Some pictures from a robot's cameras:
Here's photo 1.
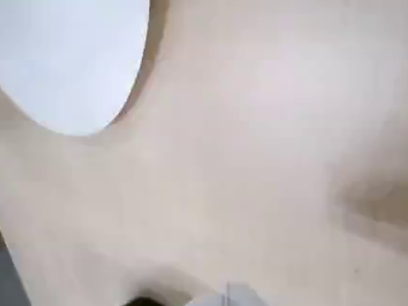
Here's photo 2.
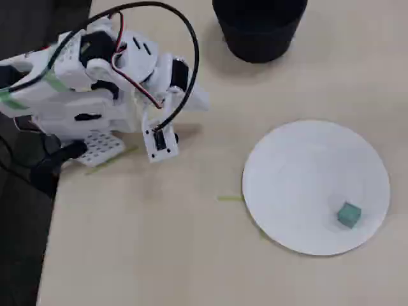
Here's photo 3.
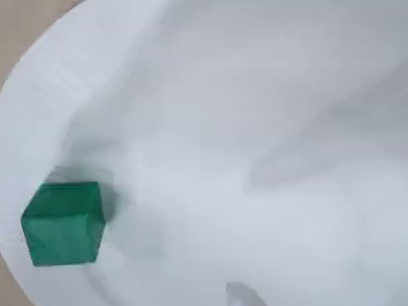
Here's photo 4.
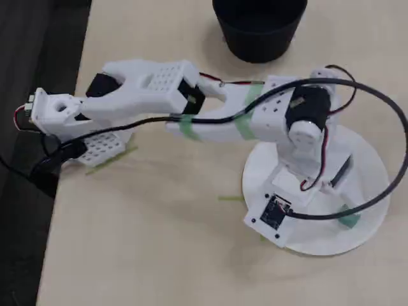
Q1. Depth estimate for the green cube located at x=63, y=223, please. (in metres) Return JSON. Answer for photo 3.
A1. {"answer_m": 0.088}

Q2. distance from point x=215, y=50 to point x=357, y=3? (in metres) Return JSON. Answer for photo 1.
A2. {"answer_m": 0.044}

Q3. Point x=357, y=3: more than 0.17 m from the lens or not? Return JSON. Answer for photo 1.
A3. {"answer": false}

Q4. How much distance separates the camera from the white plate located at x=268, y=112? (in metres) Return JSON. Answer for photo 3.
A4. {"answer_m": 0.094}

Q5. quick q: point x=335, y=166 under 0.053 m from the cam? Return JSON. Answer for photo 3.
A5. {"answer": false}

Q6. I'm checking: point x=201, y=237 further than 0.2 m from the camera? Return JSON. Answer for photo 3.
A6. {"answer": false}

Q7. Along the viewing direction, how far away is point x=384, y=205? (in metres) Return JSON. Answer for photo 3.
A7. {"answer_m": 0.104}

